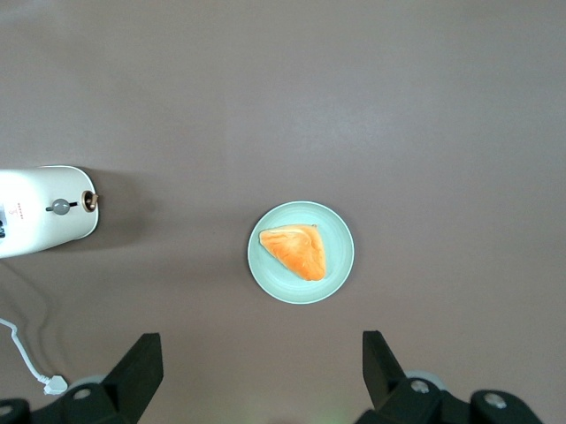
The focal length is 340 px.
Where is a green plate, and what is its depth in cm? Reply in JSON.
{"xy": [287, 287], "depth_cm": 65.9}
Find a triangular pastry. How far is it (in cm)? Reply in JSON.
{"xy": [295, 245], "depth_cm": 61.7}
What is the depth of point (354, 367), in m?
0.70
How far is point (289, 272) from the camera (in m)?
0.66
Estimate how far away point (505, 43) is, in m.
0.62
